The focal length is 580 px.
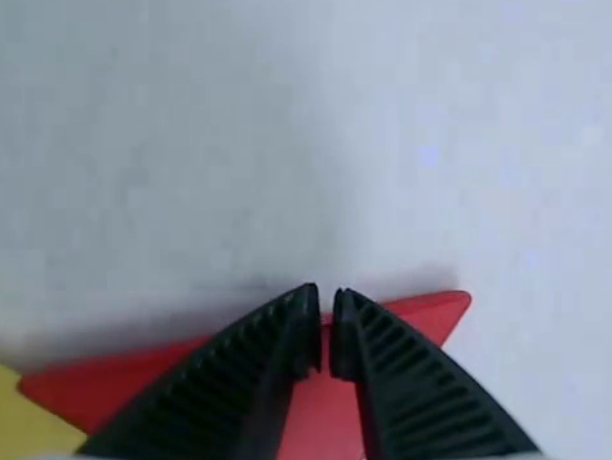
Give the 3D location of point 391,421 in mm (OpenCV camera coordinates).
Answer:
(13, 29, 89)

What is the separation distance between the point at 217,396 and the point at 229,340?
13 mm

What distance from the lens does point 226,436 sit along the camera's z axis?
0.087 metres

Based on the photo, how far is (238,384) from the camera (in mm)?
96

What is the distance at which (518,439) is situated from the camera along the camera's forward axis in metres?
0.085

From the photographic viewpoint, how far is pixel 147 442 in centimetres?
8.6

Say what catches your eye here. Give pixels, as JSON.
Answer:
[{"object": "flat red triangle", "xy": [429, 314]}]

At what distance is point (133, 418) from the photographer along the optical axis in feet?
0.295

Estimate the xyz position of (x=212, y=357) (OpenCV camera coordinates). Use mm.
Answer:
(-16, 21, 101)

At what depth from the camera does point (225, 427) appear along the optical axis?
0.089m

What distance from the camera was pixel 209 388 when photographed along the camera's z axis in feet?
0.312

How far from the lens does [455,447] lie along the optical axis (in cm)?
8.4
